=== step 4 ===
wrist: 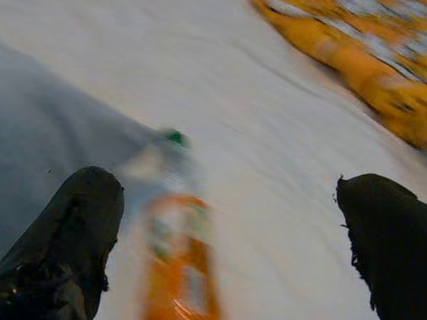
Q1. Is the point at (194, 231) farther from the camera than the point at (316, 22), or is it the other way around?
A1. the point at (316, 22)

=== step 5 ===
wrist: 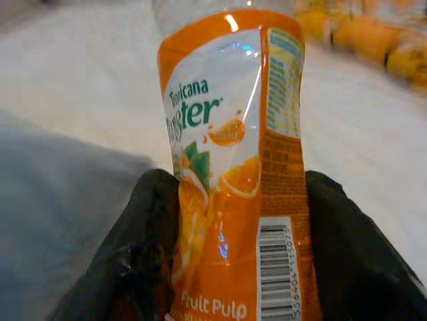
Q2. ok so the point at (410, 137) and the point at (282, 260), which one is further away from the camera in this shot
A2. the point at (410, 137)

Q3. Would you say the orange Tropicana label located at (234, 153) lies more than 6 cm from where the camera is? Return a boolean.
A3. true

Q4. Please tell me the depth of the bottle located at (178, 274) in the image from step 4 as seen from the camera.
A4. 21.3 cm

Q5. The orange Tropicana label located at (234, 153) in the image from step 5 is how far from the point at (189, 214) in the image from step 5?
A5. 2.0 cm

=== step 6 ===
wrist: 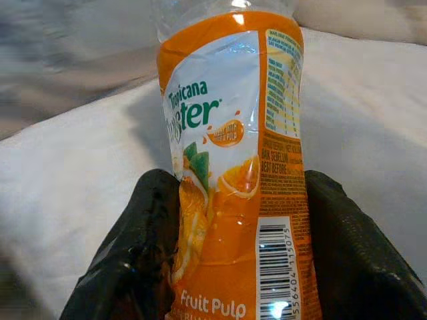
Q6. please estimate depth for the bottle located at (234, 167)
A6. 7.2 cm

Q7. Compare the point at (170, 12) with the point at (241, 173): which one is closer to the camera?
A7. the point at (241, 173)

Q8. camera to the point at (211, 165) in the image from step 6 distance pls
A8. 7.5 cm

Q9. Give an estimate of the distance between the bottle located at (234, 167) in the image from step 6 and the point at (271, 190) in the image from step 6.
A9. 1.2 cm

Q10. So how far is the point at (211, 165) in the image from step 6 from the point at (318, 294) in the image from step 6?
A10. 4.7 cm

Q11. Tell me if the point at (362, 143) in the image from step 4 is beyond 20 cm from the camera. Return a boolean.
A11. true

